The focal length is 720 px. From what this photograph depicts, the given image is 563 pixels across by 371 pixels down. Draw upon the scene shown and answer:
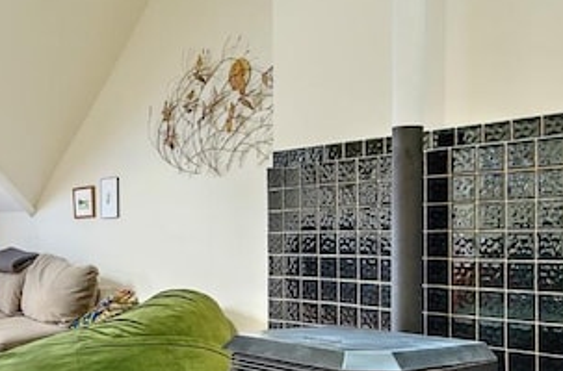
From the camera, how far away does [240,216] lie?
389 centimetres

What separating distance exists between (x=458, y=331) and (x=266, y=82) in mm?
1852

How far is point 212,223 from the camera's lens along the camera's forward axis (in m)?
4.07

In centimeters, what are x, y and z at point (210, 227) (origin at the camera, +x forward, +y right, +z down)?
(408, -40, 24)

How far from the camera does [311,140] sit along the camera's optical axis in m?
2.75

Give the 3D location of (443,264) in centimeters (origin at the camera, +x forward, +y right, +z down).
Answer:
(233, 49, 25)

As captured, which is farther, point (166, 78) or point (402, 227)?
point (166, 78)

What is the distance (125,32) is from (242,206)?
1.66m

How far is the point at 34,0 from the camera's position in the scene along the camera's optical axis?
4215 millimetres

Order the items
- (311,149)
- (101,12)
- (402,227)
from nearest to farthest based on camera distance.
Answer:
(402,227) → (311,149) → (101,12)

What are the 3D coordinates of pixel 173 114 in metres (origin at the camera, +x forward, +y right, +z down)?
(4.38, -0.66, -0.43)

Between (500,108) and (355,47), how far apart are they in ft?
1.87

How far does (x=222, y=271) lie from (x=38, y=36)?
6.27 ft

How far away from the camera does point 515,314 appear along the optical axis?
85.2 inches

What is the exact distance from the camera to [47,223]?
18.3ft

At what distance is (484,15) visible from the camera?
2319 mm

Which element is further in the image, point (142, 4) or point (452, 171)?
point (142, 4)

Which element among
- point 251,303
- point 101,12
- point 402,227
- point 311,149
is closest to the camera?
point 402,227

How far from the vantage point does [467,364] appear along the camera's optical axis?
6.04 ft

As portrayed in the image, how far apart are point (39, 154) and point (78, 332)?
7.91 feet

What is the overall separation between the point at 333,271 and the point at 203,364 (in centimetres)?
95

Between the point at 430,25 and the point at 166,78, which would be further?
the point at 166,78

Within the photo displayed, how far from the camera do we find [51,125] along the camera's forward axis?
5.09 meters
